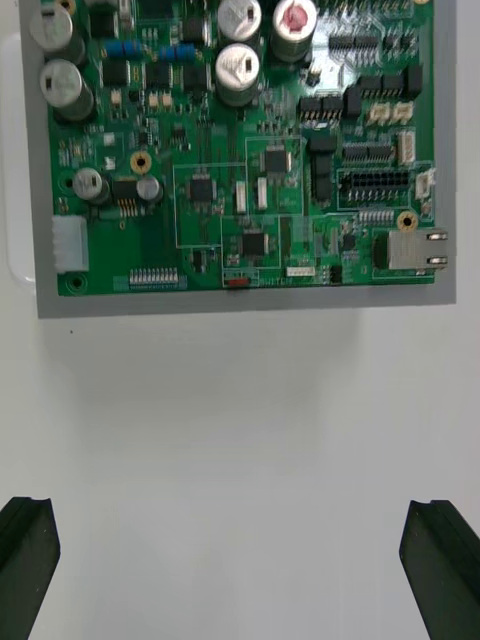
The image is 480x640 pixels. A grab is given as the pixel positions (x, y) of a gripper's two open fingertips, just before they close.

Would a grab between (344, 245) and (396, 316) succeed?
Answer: No

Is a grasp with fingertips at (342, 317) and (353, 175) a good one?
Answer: No

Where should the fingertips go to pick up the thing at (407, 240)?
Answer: [[405, 293], [409, 206]]

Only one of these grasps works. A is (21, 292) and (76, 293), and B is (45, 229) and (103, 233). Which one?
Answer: B

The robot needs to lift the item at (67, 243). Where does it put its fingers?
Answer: [[36, 243], [112, 243]]

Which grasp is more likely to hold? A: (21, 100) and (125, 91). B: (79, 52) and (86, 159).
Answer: A

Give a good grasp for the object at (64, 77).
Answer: [[40, 103], [106, 93]]

